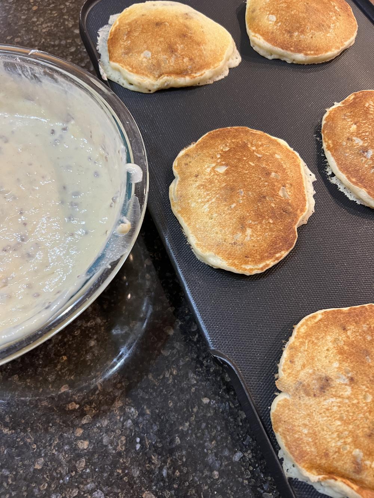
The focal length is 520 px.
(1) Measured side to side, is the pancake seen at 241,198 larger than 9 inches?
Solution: No.
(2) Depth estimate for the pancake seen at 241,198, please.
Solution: 13.6 inches.
